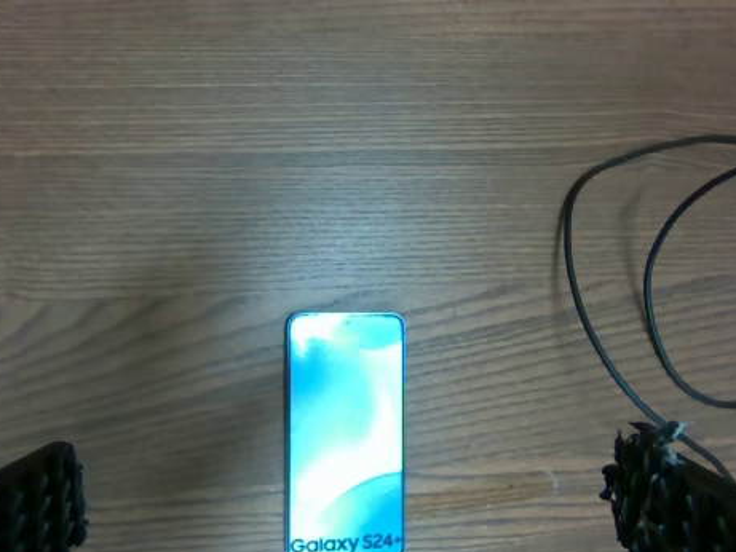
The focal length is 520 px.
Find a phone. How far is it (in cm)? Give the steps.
Location: (345, 345)
Edge pixels: (286, 440), (403, 440)
Span in the image = 403 − 286 = 117 px
Real span ≈ 7.4 cm
Distance from the camera = focal length × real span / span in the image = 520 × 7.4 / 117 = 32.9 cm
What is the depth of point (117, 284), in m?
0.317
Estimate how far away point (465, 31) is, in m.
0.360
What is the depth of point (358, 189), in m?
0.344
